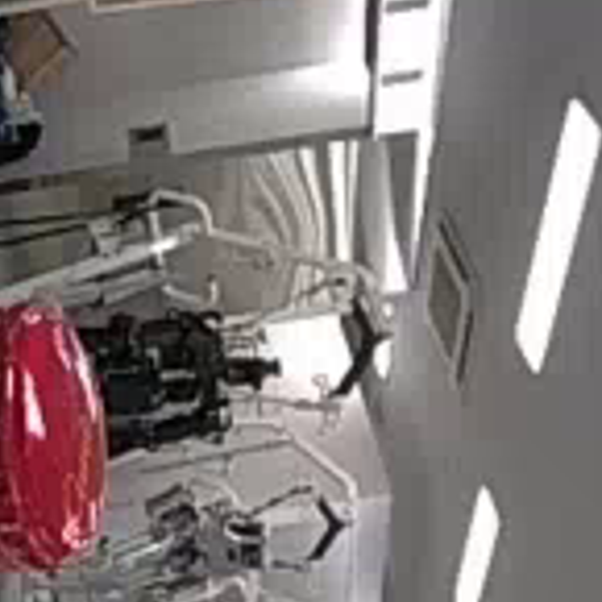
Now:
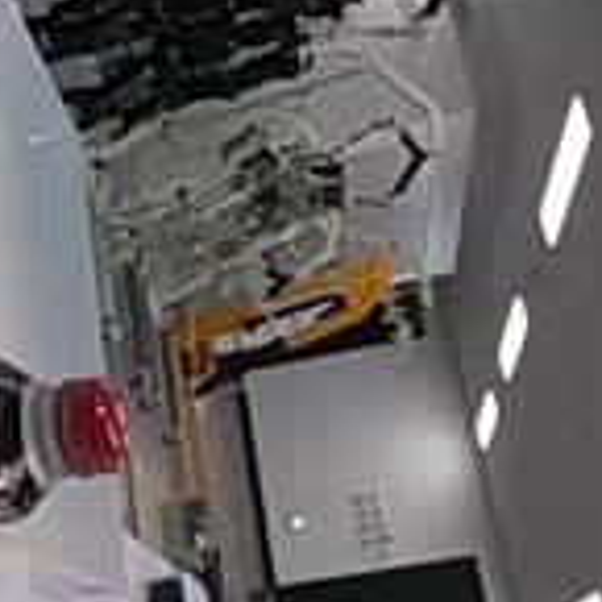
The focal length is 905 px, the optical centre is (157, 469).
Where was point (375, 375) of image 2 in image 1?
out of view
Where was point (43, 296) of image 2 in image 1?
out of view
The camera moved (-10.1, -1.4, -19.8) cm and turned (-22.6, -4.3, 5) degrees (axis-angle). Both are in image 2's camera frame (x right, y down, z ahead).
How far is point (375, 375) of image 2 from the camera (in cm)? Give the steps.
In image 1: out of view, so can't triangulate
Estimated depth ≈ 717.3 cm
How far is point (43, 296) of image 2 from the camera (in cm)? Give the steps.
In image 1: out of view, so can't triangulate
Estimated depth ≈ 58.0 cm
